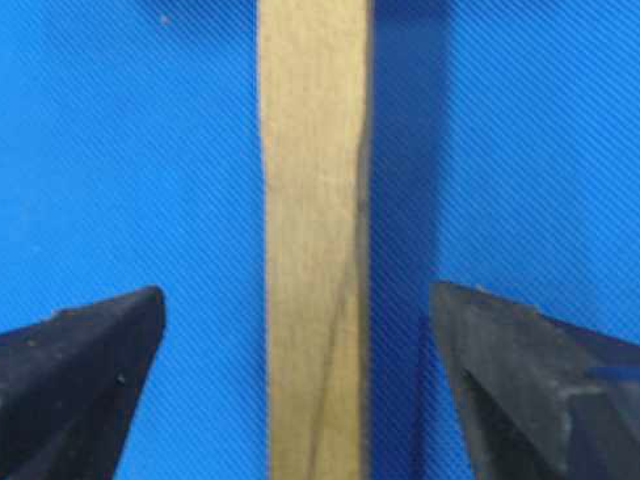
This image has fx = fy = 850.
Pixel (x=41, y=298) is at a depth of 19.4 centimeters.
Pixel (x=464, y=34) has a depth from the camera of 17.3 centimeters.
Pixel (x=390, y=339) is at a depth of 17.4 centimeters.
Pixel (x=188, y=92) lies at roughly 18.8 centimeters from the camera.
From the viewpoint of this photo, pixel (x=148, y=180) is 19.1 centimeters away.
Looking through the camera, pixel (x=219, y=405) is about 18.1 centimeters away.
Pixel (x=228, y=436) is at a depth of 18.0 centimeters.
